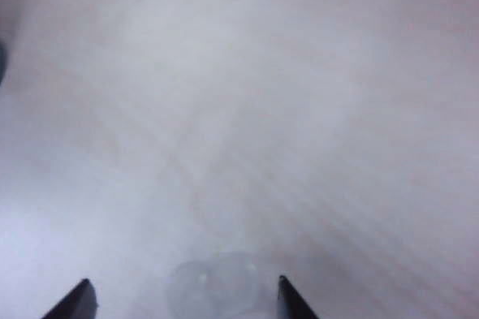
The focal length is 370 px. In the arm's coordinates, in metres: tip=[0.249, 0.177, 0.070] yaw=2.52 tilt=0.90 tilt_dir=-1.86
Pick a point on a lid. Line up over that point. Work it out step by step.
Lid: pixel (213, 294)
Spot straight below the gripper: (246, 273)
Gap right in the picture ~ -0.013 m
Gap up in the picture ~ -0.007 m
Picture right, in the arm's axes = (cos(yaw), sin(yaw)) = (cos(2.52), sin(2.52)) = (-0.813, 0.582)
Picture up, in the arm's axes = (-sin(yaw), cos(yaw)) = (-0.582, -0.813)
Move = gap right * picture right + gap up * picture up = -0.013 * (-0.813, 0.582) + (-0.007) * (-0.582, -0.813) = (0.015, -0.002) m
New position = tip + move = (0.249, 0.177) + (0.015, -0.002) = (0.264, 0.175) m
Length of the move = sqrt(0.015**2 + (-0.002)**2) = 0.015 m
Lined up to begin with (within 0.02 m)? 0.015 < 0.02, so yes
